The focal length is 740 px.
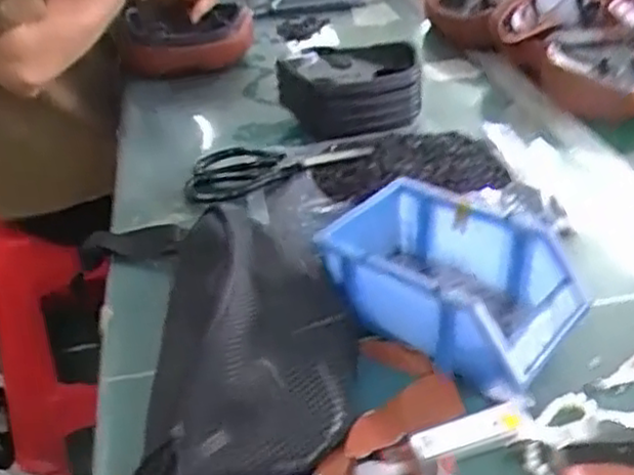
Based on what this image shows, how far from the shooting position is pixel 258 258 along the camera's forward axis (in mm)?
588

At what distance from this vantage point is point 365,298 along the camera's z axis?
0.550 meters

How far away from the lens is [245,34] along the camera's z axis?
1091mm

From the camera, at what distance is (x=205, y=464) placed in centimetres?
43.4

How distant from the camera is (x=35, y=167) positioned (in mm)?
1082

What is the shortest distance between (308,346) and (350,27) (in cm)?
102.2

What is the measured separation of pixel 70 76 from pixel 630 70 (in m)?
0.755

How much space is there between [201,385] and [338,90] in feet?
1.565

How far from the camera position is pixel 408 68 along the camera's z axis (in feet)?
3.006

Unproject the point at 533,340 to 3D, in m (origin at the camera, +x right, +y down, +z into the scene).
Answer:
(0.149, 0.071, 0.513)

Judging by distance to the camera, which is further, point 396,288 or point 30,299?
point 30,299

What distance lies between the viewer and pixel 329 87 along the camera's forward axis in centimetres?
94.3

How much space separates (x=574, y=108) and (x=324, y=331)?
1.889ft

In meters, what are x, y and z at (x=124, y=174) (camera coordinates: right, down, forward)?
(-0.282, -0.092, 1.086)

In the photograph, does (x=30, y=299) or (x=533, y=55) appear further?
(x=30, y=299)

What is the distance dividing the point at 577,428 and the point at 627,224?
0.470 meters

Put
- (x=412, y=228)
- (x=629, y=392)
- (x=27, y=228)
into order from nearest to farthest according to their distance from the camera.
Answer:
(x=629, y=392) → (x=412, y=228) → (x=27, y=228)

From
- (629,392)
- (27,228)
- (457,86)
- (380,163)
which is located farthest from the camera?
(27,228)

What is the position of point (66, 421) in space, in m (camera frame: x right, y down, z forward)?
(-0.465, 0.341, 1.375)

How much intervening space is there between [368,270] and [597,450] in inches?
7.54

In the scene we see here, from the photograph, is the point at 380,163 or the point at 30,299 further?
the point at 30,299

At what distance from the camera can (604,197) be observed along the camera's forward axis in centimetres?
87.8

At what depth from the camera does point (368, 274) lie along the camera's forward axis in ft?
1.770
